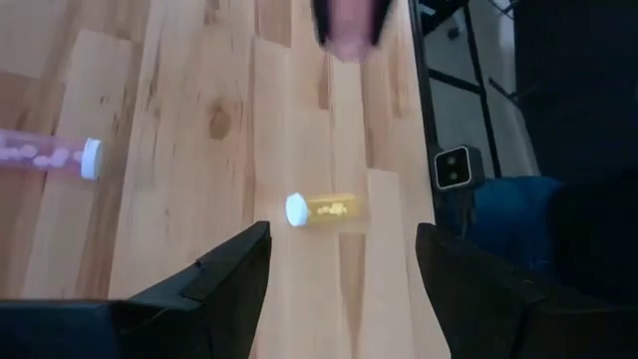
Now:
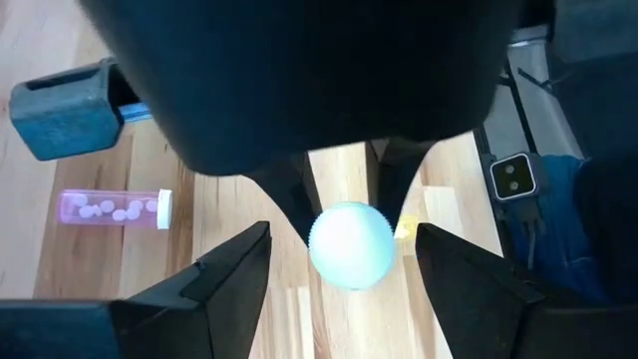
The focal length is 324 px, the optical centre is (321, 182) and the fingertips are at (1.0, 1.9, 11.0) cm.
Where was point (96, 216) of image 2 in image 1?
[14, 160]
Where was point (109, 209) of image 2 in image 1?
[30, 155]
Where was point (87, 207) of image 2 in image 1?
[4, 150]
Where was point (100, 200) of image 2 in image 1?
[20, 144]
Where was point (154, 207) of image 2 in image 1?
[80, 156]
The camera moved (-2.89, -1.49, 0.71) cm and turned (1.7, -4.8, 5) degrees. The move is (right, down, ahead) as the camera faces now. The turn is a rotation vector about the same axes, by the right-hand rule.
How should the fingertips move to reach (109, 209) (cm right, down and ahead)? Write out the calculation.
Match in image 1: (30, 155)
Lens distortion: small
Without the rotation = (30, 155) rotated by (-1.7, 4.8, -5) degrees = (75, 189)
Parallax in x = 75 - 109 = -34 px
Pixels from centre = 75 - 321 = -246 px
Depth = (focal length * move right - pixels from centre * move ahead) / parallax = (324 * (-2.89) - (-246) * 0.71) / (-34) = (-936.36 - (-174.66)) / (-34) = -761.7 / (-34) = 22.4 cm
Right of the camera = (x - centre x) * depth / focal length = (109 - 321) * 22.4 / 324 = -14.7 cm
Down from the camera = (y - centre y) * depth / focal length = (209 - 182) * 22.4 / 324 = 1.9 cm
From the fingertips = (right, down, depth) - fingertips = (-14.7, 1.9, 22.4) - (1.0, 1.9, 11.0) = (-15.7, 0.0, 11.4) cm
Between the fingers? no
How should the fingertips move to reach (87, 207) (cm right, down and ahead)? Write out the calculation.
Match in image 1: (4, 150)
Lens distortion: small
Without the rotation = (4, 150) rotated by (-1.7, 4.8, -5) degrees = (52, 186)
Parallax in x = 52 - 87 = -35 px
Pixels from centre = 52 - 321 = -269 px
Depth = (focal length * move right - pixels from centre * move ahead) / parallax = (324 * (-2.89) - (-269) * 0.71) / (-35) = (-936.36 - (-190.99)) / (-35) = -745.37 / (-35) = 21.3 cm
Right of the camera: about -15.6 cm
Down from the camera: about 1.7 cm
From the fingertips = (right, down, depth) - fingertips = (-15.6, 1.7, 21.3) - (1.0, 1.9, 11.0) = (-16.6, -0.2, 10.3) cm
Between the fingers? no
